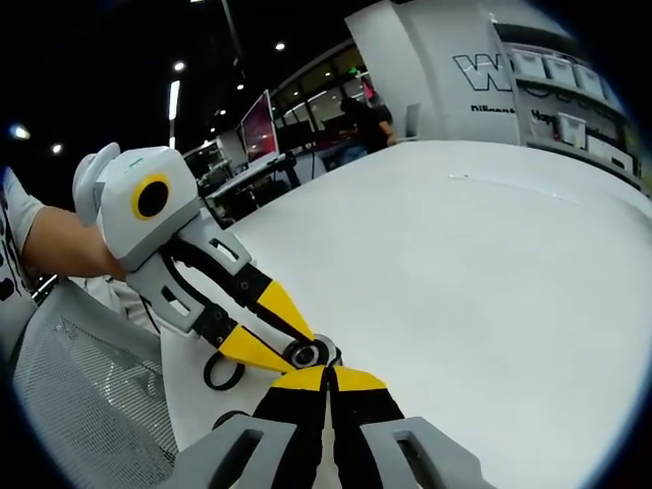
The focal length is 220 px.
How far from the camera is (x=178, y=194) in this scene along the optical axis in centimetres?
11.2

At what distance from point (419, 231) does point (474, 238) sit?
0.071m

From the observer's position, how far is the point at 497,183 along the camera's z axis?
300 millimetres

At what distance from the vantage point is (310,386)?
83 millimetres

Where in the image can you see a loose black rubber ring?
(218,372)

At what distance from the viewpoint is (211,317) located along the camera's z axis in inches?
4.61

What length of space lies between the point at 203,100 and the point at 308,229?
13.465ft

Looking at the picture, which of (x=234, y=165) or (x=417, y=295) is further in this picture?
(x=234, y=165)

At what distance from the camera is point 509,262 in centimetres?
15.7

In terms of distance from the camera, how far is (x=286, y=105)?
353.4 cm

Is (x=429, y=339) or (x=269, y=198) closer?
(x=429, y=339)

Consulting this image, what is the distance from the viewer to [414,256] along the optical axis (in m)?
0.215

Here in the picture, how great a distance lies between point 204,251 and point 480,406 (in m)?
0.208

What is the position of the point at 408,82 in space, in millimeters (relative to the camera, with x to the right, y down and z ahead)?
(856, -1914, 1620)

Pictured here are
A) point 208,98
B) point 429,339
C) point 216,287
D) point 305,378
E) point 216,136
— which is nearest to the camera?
point 305,378

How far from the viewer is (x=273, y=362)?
0.118m

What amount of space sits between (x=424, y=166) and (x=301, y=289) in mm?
476

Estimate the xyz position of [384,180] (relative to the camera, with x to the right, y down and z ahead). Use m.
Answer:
(0.128, -0.180, 0.460)
